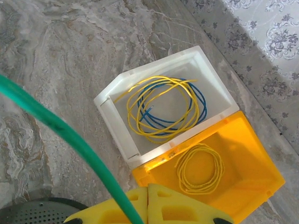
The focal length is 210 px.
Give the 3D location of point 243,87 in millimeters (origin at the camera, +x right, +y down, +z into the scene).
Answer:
(192, -50, 427)

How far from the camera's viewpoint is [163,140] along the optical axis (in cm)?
34.3

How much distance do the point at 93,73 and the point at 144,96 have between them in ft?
0.329

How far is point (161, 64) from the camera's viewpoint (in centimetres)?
30.6

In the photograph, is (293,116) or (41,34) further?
(293,116)

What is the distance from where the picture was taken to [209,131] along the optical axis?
28.8 cm

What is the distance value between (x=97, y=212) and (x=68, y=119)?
28.2cm

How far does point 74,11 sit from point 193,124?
30.6cm

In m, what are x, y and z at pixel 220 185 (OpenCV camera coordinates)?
(0.120, 0.123, 0.345)

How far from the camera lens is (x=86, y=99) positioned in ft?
1.126

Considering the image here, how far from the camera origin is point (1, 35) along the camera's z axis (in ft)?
1.127

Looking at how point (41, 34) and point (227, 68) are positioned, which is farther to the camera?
point (227, 68)

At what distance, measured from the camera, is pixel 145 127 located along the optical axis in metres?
0.333

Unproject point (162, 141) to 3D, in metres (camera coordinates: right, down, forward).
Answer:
(0.020, 0.049, 0.335)

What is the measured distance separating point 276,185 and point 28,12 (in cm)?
49.3

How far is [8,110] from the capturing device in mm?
309

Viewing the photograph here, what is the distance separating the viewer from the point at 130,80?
30.1cm

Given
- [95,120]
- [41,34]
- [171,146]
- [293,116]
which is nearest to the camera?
[171,146]

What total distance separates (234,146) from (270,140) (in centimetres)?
10.9

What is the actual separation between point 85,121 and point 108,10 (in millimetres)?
232

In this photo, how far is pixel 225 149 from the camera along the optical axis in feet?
1.190

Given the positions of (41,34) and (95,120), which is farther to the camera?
(41,34)

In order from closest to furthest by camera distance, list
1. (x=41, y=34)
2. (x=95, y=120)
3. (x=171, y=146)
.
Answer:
(x=171, y=146) < (x=95, y=120) < (x=41, y=34)
